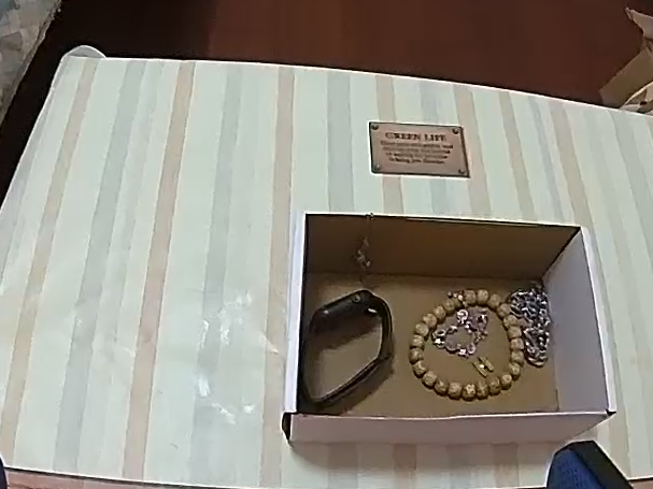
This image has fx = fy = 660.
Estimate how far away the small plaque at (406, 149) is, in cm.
51.9
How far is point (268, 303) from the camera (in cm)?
43.2
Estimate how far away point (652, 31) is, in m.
0.918
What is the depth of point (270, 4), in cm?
122.6
